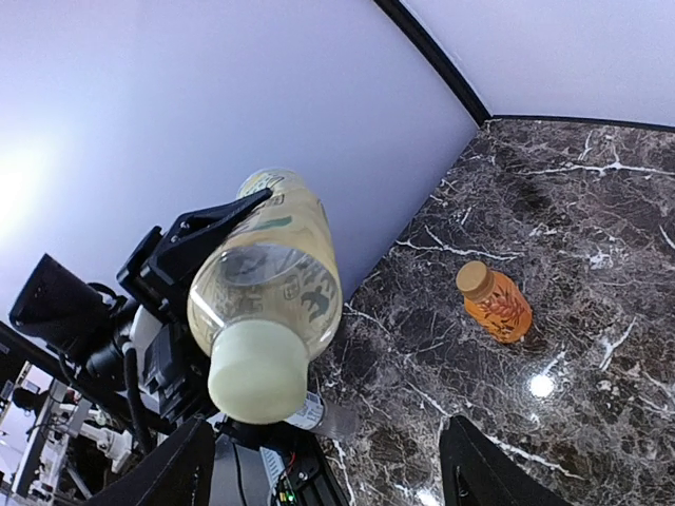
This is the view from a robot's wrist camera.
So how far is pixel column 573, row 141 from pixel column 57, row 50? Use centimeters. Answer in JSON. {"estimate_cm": 89.5}
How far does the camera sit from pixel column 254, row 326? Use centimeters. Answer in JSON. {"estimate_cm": 10.6}
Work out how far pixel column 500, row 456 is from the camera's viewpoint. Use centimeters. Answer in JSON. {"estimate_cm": 6.8}
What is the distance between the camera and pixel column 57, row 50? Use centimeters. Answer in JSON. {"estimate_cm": 43.6}
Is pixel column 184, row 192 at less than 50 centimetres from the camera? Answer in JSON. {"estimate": false}
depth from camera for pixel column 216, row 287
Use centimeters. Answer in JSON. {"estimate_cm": 12.4}
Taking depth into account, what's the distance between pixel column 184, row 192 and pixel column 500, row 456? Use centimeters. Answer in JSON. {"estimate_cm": 62.6}
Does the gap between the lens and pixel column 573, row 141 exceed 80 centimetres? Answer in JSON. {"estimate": false}
